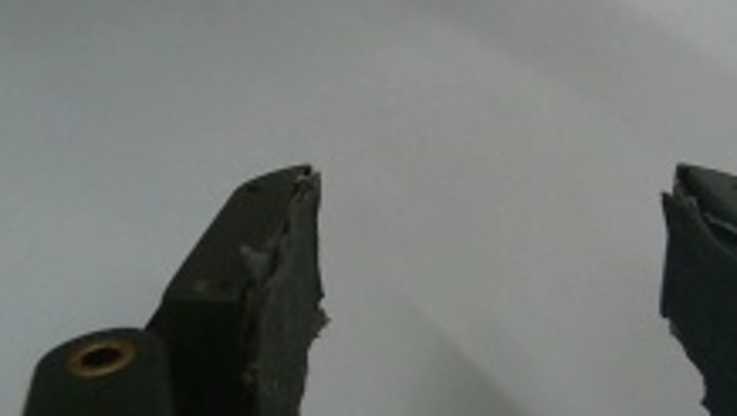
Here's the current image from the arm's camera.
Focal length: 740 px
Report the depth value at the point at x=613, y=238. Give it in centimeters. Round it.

17cm

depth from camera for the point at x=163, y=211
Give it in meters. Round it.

0.17m

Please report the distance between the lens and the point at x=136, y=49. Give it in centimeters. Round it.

21cm

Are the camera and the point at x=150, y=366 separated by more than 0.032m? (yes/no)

yes

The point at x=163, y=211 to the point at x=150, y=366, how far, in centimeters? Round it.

11cm

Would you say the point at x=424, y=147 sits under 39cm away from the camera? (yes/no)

yes

